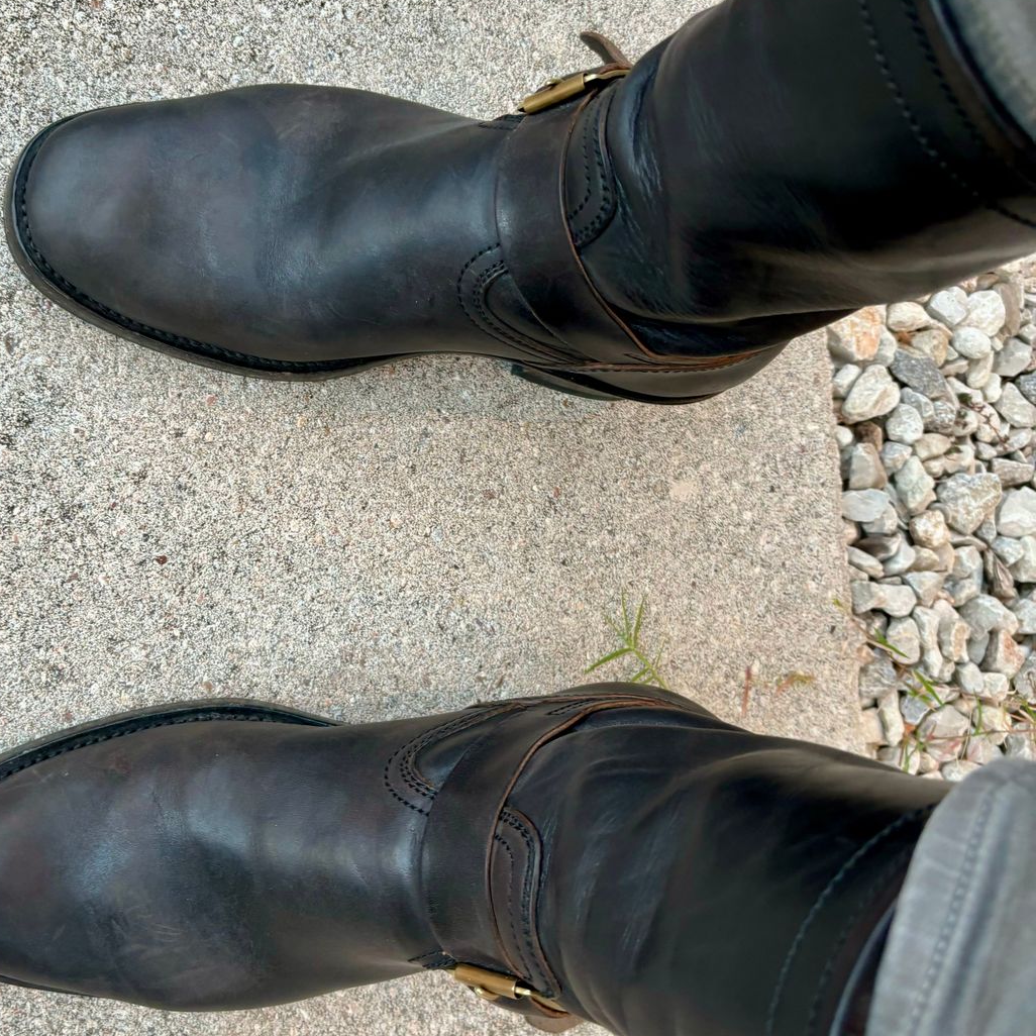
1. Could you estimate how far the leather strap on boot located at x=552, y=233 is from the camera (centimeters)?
48.0
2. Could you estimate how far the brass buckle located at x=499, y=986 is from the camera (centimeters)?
46.8
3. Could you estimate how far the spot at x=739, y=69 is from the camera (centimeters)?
40.1
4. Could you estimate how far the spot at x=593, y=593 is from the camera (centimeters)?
63.2
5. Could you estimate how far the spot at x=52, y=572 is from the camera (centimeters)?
55.2
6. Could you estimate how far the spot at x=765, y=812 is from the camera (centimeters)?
37.4
